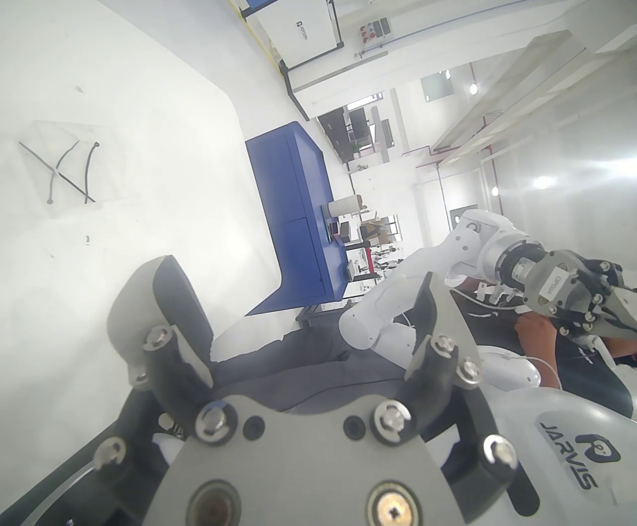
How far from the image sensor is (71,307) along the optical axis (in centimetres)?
24.5

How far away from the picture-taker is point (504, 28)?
320.3cm

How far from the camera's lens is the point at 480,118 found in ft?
18.49

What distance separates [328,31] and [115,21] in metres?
4.53

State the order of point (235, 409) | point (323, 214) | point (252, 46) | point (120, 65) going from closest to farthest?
point (235, 409)
point (120, 65)
point (323, 214)
point (252, 46)

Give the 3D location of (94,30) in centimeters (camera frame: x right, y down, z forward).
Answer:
(-33.2, -35.7, 31.5)

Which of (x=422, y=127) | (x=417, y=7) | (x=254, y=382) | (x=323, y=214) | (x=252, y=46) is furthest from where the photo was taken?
(x=422, y=127)

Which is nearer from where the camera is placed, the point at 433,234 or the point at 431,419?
the point at 431,419

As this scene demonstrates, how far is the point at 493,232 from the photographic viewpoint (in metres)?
0.34

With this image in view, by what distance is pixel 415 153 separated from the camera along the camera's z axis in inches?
260.79

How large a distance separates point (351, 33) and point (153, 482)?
5.42 m

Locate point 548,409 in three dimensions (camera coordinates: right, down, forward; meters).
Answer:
(0.265, 0.163, 0.238)

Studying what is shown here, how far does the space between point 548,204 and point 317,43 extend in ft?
18.15

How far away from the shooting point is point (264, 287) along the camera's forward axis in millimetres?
664

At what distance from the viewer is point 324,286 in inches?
33.46

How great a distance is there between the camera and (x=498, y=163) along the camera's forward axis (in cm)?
582.5

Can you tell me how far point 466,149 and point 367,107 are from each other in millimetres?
2813

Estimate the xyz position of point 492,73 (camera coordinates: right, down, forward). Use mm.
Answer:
(3814, -3929, 4563)

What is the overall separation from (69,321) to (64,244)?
0.283ft

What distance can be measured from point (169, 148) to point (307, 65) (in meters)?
4.89

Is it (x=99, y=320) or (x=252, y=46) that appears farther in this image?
(x=252, y=46)

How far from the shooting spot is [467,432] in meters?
0.07

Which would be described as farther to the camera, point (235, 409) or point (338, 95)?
point (338, 95)
